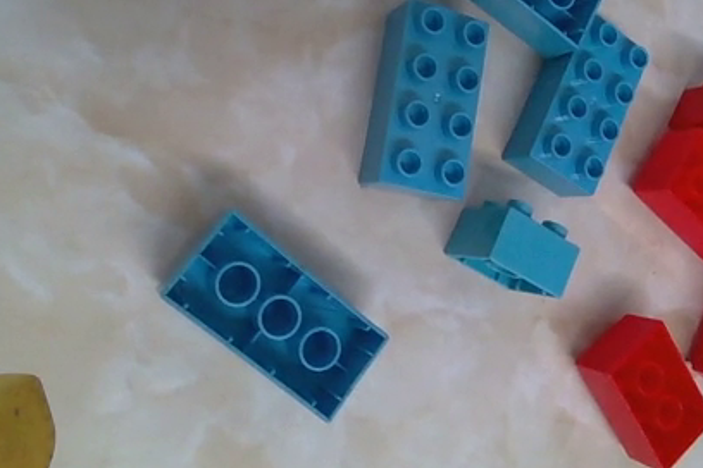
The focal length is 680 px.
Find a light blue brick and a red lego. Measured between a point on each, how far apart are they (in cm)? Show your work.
Light blue brick: pixel (419, 140), depth ≈ 22.5 cm
Red lego: pixel (641, 384), depth ≈ 25.0 cm
Gap in the image plane ≈ 12.3 cm
Depth gap = 25.0 - 22.5 = 2.5 cm
Distance = √(gap in the image plane² + depth gap²) = √(12.3² + 2.5²) = 12.6 cm
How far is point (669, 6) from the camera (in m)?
0.297
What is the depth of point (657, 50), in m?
0.293
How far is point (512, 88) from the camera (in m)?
0.263
